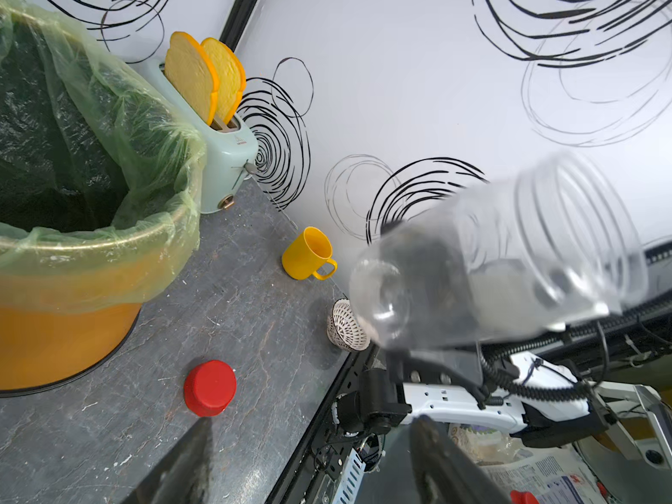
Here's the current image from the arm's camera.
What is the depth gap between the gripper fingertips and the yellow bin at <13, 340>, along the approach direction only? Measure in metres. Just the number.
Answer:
0.119
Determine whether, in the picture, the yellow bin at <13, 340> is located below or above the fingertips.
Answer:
above
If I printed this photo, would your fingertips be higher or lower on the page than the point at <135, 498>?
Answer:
higher
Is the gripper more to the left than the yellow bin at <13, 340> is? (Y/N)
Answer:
N
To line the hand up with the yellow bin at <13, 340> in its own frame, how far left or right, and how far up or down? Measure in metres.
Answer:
left: 0.241 and down: 0.070
